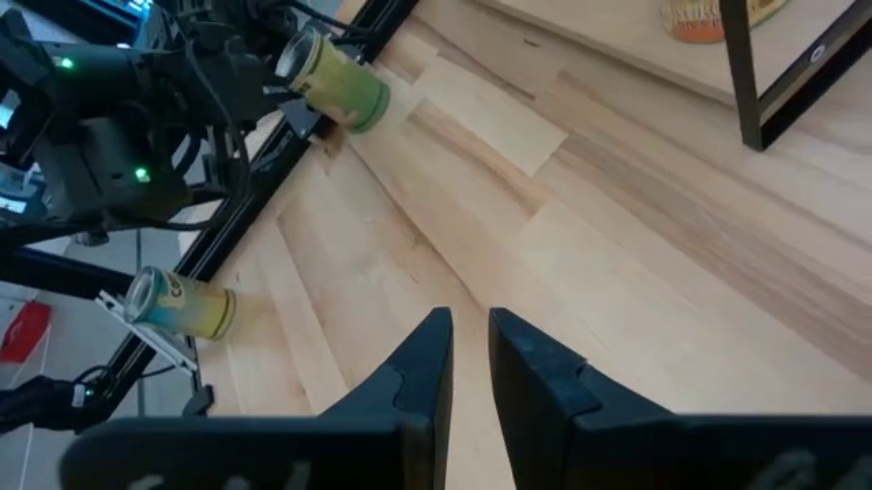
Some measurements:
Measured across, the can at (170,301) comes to 6.0 centimetres.
